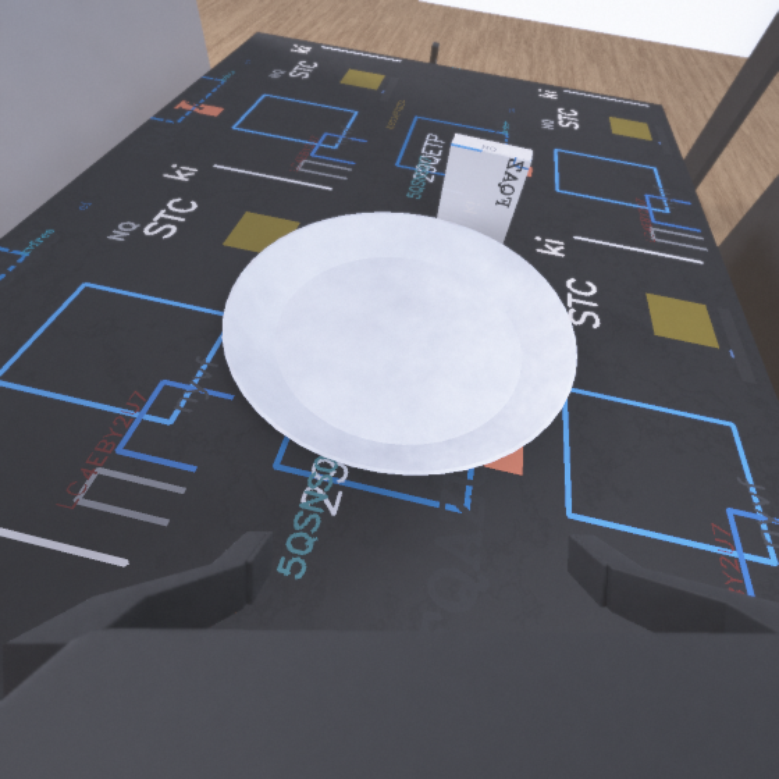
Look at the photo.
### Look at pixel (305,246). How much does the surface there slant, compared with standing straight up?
Approximately 51 degrees.

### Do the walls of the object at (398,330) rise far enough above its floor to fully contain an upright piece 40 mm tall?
Nope.

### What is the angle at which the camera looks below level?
Approximately 54 degrees.

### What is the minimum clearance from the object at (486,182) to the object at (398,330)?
Approximately 4 mm.

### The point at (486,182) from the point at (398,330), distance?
Approximately 151 mm.

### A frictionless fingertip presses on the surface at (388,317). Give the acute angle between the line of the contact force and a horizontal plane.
Approximately 90 degrees.

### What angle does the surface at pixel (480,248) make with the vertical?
Approximately 50 degrees.

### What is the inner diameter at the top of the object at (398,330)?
Approximately 258 mm.

